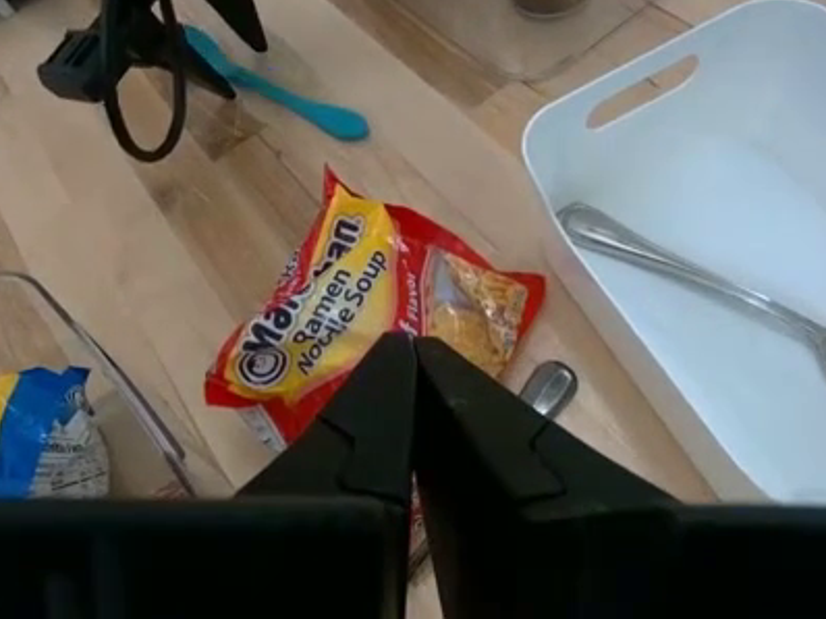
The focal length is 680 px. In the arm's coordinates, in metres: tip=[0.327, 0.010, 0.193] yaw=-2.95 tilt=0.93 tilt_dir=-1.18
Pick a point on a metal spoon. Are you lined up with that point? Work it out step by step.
Metal spoon: pixel (764, 295)
Where the gripper would land if lowered straight down: (504, 542)
Error right in the picture ≈ 0.126 m
Error up in the picture ≈ 0.098 m
Picture right, in the arm's axes = (cos(yaw), sin(yaw)) = (cos(-2.95), sin(-2.95)) = (-0.982, -0.190)
Picture up, in the arm's axes = (-sin(yaw), cos(yaw)) = (0.190, -0.982)
Move = error right × picture right + error up × picture up = 0.126 × (-0.982, -0.190) + 0.098 × (0.190, -0.982) = (-0.105, -0.120) m
Target = tip + move = (0.327, 0.010) + (-0.105, -0.120) = (0.222, -0.110) m
Distance to move = √((-0.105)² + (-0.120)²) = 0.159 m
Lined up (within 0.02 m)? 0.159 ≥ 0.02, so no
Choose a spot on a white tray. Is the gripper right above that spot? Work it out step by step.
White tray: pixel (764, 79)
Where the gripper would land if lowered straight down: (504, 542)
Error right in the picture ≈ 0.141 m
Error up in the picture ≈ 0.185 m
Picture right, in the arm's axes = (cos(yaw), sin(yaw)) = (cos(-2.95), sin(-2.95)) = (-0.982, -0.190)
Picture up, in the arm's axes = (-sin(yaw), cos(yaw)) = (0.190, -0.982)
Move = error right × picture right + error up × picture up = 0.141 × (-0.982, -0.190) + 0.185 × (0.190, -0.982) = (-0.103, -0.208) m
Target = tip + move = (0.327, 0.010) + (-0.103, -0.208) = (0.224, -0.198) m
Distance to move = √((-0.103)² + (-0.208)²) = 0.232 m
Lined up (within 0.02 m)? 0.232 ≥ 0.02, so no
